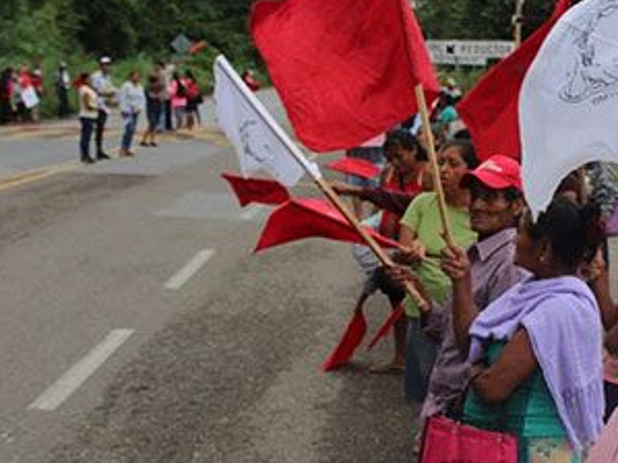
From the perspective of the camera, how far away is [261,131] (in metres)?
4.63

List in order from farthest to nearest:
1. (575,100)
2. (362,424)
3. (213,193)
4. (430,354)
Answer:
(213,193) → (362,424) → (430,354) → (575,100)

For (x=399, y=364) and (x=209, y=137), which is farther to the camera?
(x=209, y=137)

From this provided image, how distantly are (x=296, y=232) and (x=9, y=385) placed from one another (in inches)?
133

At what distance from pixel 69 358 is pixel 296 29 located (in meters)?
3.98

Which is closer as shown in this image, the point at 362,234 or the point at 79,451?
the point at 362,234

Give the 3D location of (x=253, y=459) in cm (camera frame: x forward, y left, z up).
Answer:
(602, 29, -120)

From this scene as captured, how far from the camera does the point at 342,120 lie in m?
4.61

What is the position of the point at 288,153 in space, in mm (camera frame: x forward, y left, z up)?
(4548, 79, 305)

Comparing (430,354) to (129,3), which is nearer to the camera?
(430,354)

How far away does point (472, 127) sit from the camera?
475 cm

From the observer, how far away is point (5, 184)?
58.5ft

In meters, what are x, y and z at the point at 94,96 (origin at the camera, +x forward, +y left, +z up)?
(21.38, 3.88, 2.45)

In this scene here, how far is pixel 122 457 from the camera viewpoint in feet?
19.7

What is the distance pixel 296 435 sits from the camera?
21.1 feet

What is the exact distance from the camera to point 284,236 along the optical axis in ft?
15.4

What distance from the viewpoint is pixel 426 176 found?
6595 millimetres

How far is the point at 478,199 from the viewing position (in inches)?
158

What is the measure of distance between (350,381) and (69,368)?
1863 mm

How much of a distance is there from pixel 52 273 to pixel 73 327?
7.36 ft

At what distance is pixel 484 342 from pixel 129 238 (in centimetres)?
1016

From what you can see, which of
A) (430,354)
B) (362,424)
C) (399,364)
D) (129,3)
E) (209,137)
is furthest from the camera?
(129,3)

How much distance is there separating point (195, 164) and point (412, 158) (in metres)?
16.2
